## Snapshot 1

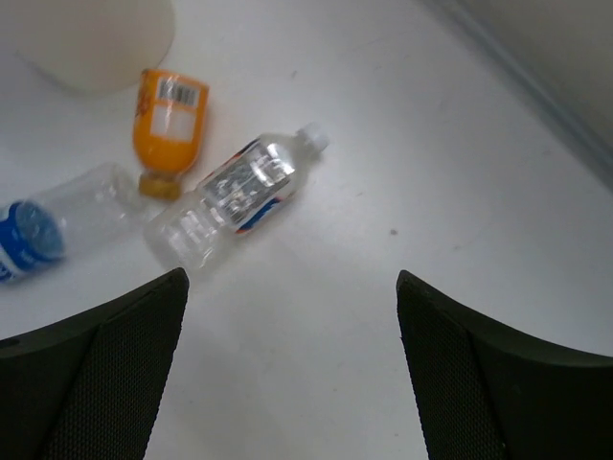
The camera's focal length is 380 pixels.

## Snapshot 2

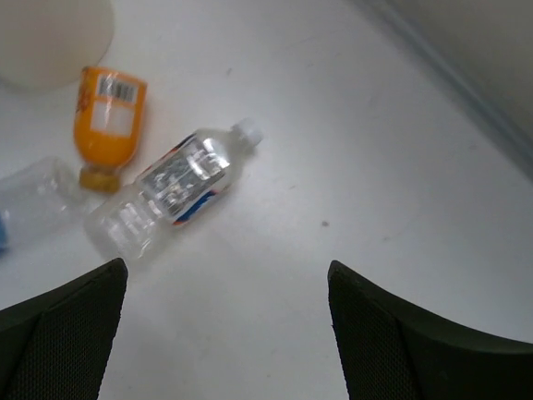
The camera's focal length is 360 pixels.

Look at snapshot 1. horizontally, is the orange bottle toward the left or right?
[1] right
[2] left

[2] left

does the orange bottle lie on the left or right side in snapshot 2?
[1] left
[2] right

[1] left

